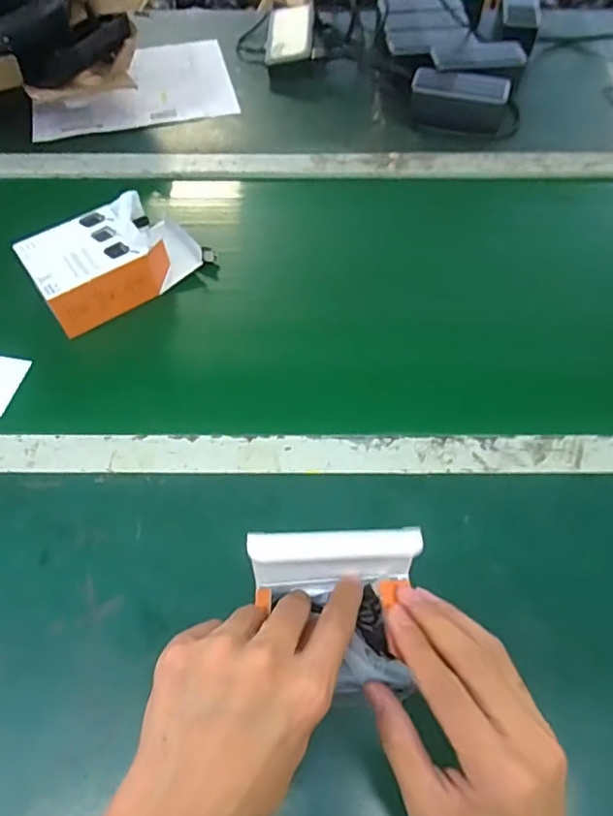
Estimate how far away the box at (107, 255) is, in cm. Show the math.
Edge pixels: (40, 295), (180, 226)
Actual size ≈ 17.4 cm
Size in the image = sqrt((180 - 40)^2 + (295 - 226)^2) = 156 px
Focal length ≈ 560 px
Depth = focal length * actual size / size in the image = 560 * 17.4 / 156 = 62.5 cm
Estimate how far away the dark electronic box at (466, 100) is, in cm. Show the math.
Edge pixels: (410, 93), (507, 105)
Actual size ≈ 13.9 cm
Size in the image = sqrt((507 - 410)^2 + (105 - 93)^2) = 98 px
Depth = focal length * actual size / size in the image = 560 * 13.9 / 98 = 79.4 cm
